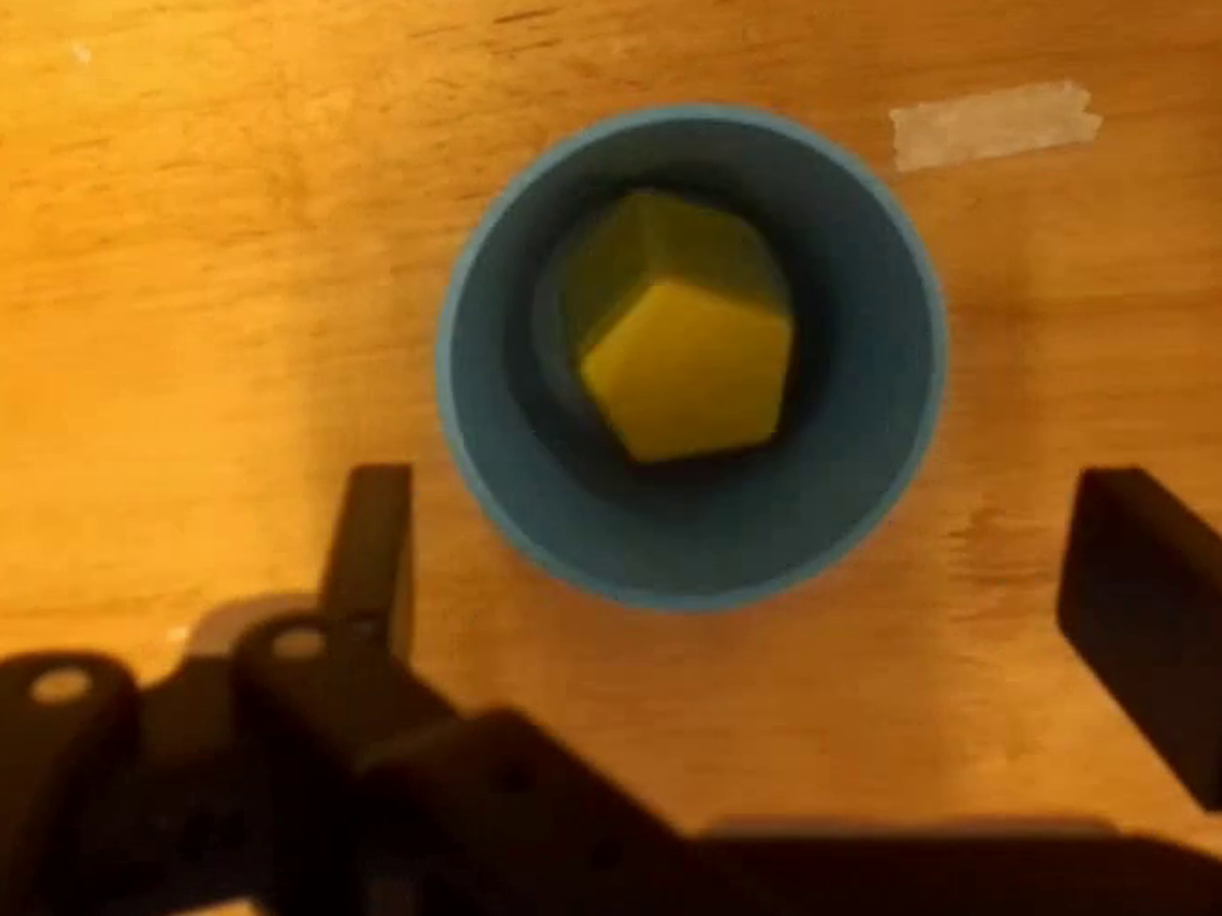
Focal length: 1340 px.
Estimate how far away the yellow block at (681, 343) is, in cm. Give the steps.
Actual size ≈ 4.7 cm
Endpoints: (660, 193), (698, 453)
Size in pixels = √((698 − 660)² + (453 − 193)²) = 263 px
Depth = focal length × actual size ÷ size in pixels = 1340 × 4.7 ÷ 263 = 23.9 cm
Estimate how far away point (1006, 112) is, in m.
0.262
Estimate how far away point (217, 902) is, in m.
0.117
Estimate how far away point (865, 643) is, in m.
0.279
